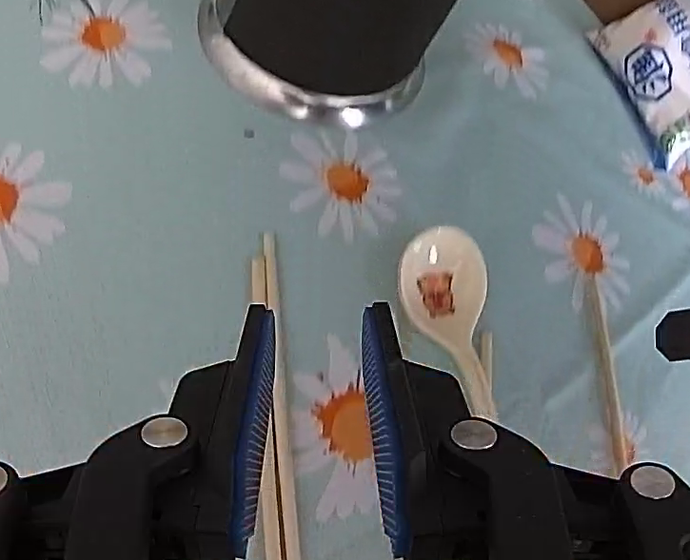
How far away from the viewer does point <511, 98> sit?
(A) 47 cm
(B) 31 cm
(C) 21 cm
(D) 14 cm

(B)

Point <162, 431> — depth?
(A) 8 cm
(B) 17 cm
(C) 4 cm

(A)

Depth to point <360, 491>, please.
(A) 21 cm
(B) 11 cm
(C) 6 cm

(A)

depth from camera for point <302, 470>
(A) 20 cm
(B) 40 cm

(A)

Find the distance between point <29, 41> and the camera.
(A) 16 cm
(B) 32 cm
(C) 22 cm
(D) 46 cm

(C)

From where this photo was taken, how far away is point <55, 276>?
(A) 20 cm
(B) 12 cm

(A)

